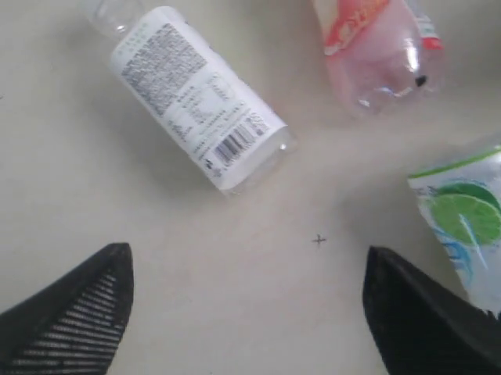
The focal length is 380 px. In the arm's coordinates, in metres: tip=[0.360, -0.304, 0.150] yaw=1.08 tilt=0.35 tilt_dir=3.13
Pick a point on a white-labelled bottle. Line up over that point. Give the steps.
White-labelled bottle: at (228, 130)
Where the gripper would land: (289, 201)
Offset right in the image ≈ -0.034 m
Offset up in the image ≈ 0.050 m
Image right, in the arm's axes = (cos(yaw), sin(yaw)) = (cos(1.08), sin(1.08)) = (0.471, 0.882)
Image up, in the arm's axes = (-sin(yaw), cos(yaw)) = (-0.882, 0.471)
Move = offset right × image right + offset up × image up = -0.034 × (0.471, 0.882) + 0.050 × (-0.882, 0.471) = (-0.060, -0.006) m
New position = tip + move = (0.360, -0.304) + (-0.060, -0.006) = (0.300, -0.310) m
Distance to move = √((-0.060)² + (-0.006)²) = 0.060 m
Lined up before the move (within 0.02 m)? 0.060 ≥ 0.02, so no
